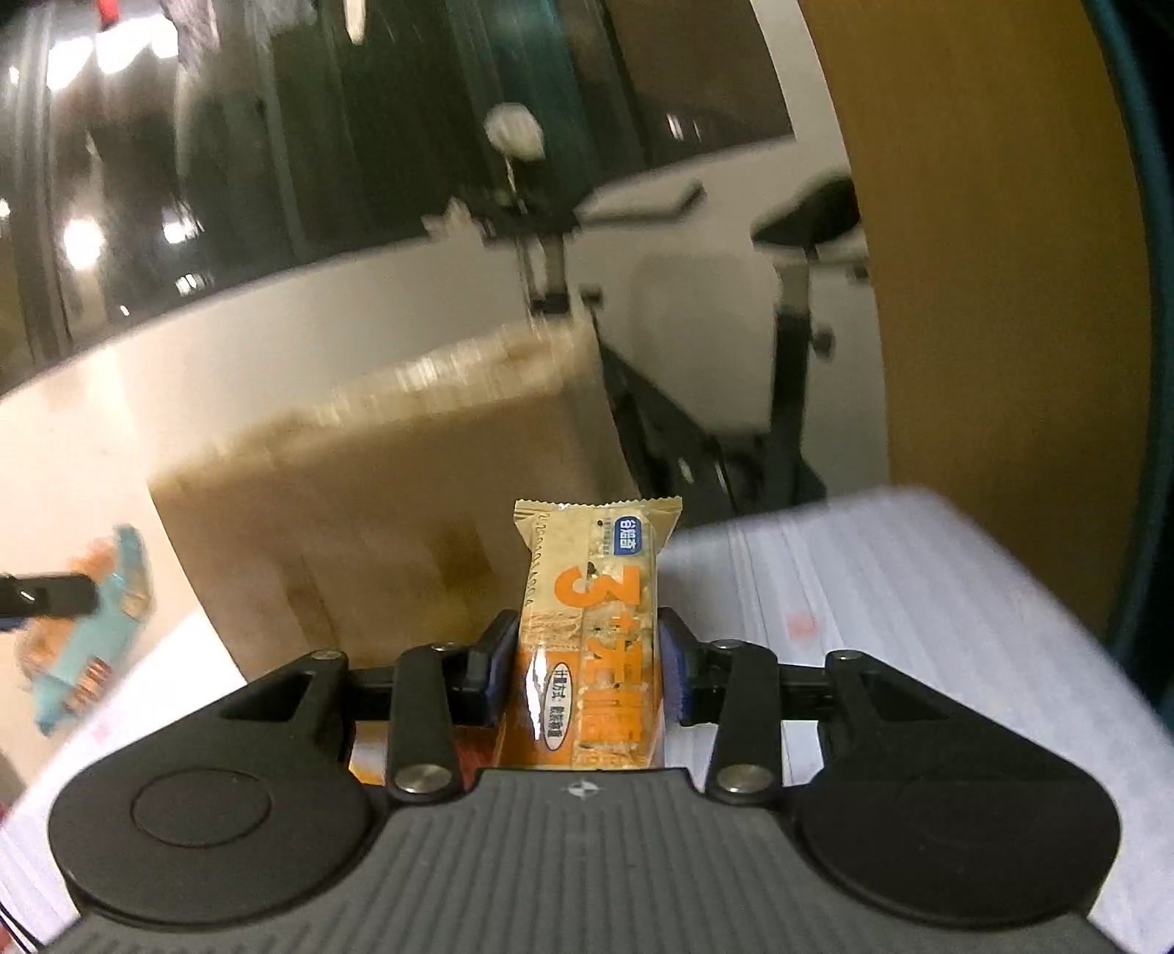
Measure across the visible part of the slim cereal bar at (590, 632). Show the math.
True size ≈ 3.1 cm
Endpoints: (519, 627), (657, 638)
Size in pixels = sqrt((657 - 519)^2 + (638 - 627)^2) = 138 px
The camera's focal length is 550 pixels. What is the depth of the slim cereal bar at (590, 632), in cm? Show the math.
Distance from the camera = focal length * true size / size in pixels = 550 * 3.1 / 138 = 12.4 cm
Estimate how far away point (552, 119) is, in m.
1.533
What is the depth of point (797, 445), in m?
0.998
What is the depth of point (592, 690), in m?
0.109
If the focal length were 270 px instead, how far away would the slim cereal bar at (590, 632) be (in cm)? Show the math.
Distance from the camera = focal length * true size / size in pixels = 270 * 3.1 / 138 = 6.1 cm
